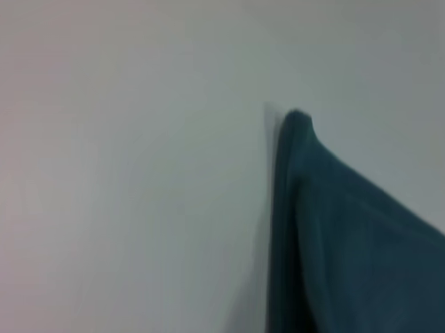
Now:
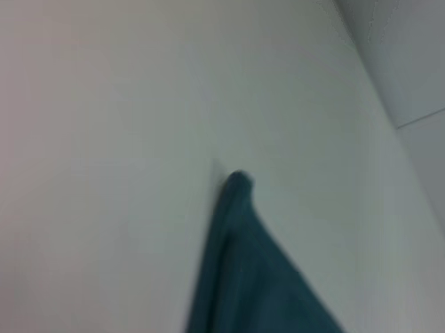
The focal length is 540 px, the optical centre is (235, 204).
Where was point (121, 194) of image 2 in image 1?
[173, 174]
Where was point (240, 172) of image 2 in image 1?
[295, 111]
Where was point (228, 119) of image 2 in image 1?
[274, 55]
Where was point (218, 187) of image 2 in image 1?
[276, 133]
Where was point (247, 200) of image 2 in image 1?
[308, 138]
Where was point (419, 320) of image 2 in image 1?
out of view
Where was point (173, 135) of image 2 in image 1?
[216, 95]
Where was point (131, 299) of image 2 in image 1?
[204, 273]
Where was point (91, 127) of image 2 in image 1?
[129, 118]
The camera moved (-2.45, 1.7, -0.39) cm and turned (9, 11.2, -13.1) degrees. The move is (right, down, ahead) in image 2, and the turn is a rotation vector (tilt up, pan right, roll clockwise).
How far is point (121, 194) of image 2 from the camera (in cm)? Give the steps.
Match in image 1: (173, 174)
Lens distortion: small
With the camera's turn undone = (173, 174) rotated by (-9, -11.2, 13.1) degrees = (62, 233)
Disparity in x = 62 - 121 = -59 px
Pixels from centre = 62 - 235 = -173 px
Depth = (focal length * move right - pixels from centre * move ahead) / disparity = (540 * (-2.45) - (-173) * (-0.39)) / (-59) = (-1323 - 67.47) / (-59) = -1390.47 / (-59) = 23.6 cm
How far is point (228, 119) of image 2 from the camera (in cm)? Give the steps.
Match in image 1: (274, 55)
Lens distortion: small
With the camera's turn undone = (274, 55) rotated by (-9, -11.2, 13.1) degrees = (192, 143)
Disparity in x = 192 - 228 = -36 px
Pixels from centre = 192 - 235 = -43 px
Depth = (focal length * move right - pixels from centre * move ahead) / disparity = (540 * (-2.45) - (-43) * (-0.39)) / (-36) = (-1323 - 16.77) / (-36) = -1339.77 / (-36) = 37.2 cm
